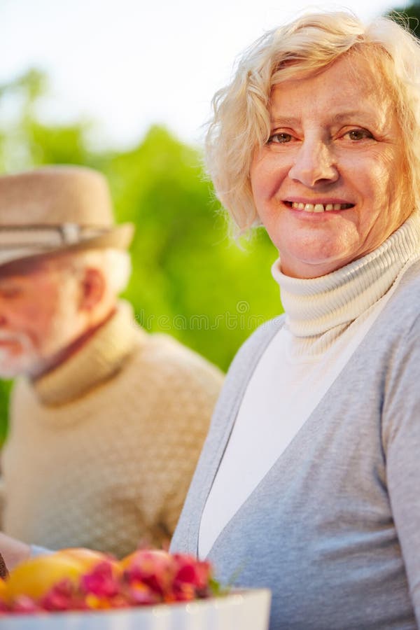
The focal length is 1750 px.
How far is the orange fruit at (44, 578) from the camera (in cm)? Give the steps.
Edge pixels: (3, 595), (79, 561)
Physical span ≈ 4.9 cm
Span in the image = √((79 − 3)² + (595 − 561)²) = 83 px
Distance from the camera = focal length × physical span / span in the image = 1750 × 4.9 / 83 = 103.3 cm
